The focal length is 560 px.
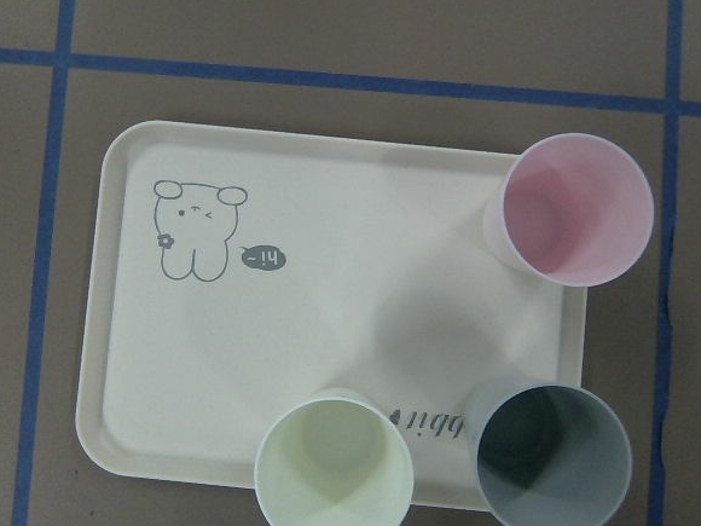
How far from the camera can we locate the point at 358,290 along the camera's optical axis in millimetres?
359

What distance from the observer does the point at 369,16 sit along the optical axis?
14.50 inches

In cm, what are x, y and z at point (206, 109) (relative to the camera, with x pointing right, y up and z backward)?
(-9.4, 10.0, -36.7)

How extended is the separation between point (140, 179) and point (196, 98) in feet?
0.209

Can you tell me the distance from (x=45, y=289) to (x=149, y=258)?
70mm

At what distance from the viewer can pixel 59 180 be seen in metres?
0.366

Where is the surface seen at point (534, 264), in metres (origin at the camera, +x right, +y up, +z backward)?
(0.116, -0.001, -0.352)

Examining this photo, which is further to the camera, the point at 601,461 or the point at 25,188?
the point at 25,188

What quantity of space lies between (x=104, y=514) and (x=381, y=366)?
0.197 m

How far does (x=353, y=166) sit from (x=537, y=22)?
155mm

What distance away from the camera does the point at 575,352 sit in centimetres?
34.9

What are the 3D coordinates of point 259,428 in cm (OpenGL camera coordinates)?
(-5.8, -10.5, -35.7)

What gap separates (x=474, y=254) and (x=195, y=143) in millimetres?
193

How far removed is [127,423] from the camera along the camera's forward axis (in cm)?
35.7

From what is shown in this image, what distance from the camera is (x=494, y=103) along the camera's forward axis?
1.196 ft

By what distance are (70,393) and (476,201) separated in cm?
28.6

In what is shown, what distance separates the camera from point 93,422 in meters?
0.355

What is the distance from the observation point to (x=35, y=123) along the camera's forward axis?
367mm

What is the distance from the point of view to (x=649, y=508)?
352mm

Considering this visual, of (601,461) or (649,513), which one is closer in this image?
(601,461)
